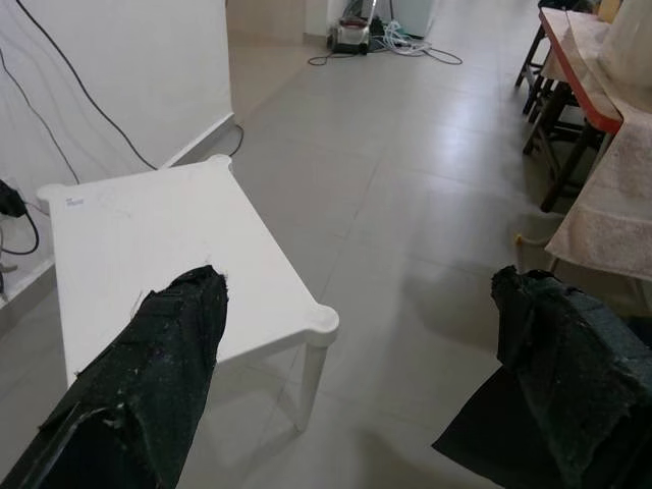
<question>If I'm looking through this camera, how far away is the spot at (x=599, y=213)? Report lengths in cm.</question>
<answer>59.5 cm.</answer>
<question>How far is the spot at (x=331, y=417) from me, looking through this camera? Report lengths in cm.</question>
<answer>91.7 cm.</answer>
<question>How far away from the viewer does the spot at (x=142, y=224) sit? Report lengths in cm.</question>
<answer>73.5 cm.</answer>
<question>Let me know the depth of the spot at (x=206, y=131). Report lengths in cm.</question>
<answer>158.7 cm.</answer>
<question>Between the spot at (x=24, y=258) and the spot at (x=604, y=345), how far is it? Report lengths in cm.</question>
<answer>119.3 cm.</answer>
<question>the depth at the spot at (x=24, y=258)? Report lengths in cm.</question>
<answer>99.0 cm.</answer>
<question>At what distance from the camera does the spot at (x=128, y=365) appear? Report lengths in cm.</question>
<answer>6.6 cm.</answer>
